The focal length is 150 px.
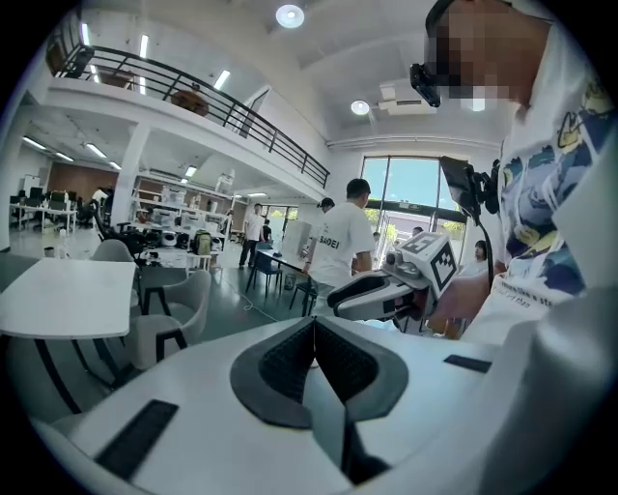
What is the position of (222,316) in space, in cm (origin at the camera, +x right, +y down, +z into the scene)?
(-106.0, 84.1, 150.0)

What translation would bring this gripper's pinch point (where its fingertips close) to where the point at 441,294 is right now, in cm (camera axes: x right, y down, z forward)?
(16.8, 1.1, 4.3)

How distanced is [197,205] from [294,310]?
8.808 feet

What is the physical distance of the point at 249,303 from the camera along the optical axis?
6.530 feet

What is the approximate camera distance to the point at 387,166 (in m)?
4.38

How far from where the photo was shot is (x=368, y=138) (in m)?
4.03

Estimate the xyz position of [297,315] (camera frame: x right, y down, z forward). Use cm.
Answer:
(-19.0, 100.1, 199.4)

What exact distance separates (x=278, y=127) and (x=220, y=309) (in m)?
4.48

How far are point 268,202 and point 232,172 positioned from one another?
146.88 inches

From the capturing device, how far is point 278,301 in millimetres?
2275

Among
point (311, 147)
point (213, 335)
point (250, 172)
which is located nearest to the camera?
point (213, 335)

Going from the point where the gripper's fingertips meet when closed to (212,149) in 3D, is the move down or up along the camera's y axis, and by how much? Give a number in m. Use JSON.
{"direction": "up", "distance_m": 1.944}

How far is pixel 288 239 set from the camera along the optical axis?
19.464 feet

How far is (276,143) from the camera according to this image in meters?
3.41

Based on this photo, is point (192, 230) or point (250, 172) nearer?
point (192, 230)

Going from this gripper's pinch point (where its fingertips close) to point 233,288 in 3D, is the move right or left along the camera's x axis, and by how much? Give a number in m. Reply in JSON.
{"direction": "left", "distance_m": 1.329}

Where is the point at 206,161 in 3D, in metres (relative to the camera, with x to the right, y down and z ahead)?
(-2.784, -2.252, 3.072)

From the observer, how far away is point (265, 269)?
7.968ft

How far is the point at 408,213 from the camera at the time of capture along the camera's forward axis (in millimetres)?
3942

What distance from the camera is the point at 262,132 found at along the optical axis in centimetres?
307.5

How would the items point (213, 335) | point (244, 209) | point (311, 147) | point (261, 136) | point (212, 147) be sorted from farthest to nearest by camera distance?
1. point (244, 209)
2. point (311, 147)
3. point (261, 136)
4. point (212, 147)
5. point (213, 335)

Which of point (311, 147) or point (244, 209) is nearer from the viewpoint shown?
point (311, 147)

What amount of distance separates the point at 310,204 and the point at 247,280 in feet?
13.36

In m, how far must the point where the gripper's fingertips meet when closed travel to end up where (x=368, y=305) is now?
0.09

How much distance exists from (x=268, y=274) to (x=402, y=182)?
482.9cm

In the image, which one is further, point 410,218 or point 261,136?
point 410,218

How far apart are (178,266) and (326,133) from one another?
6.17 metres
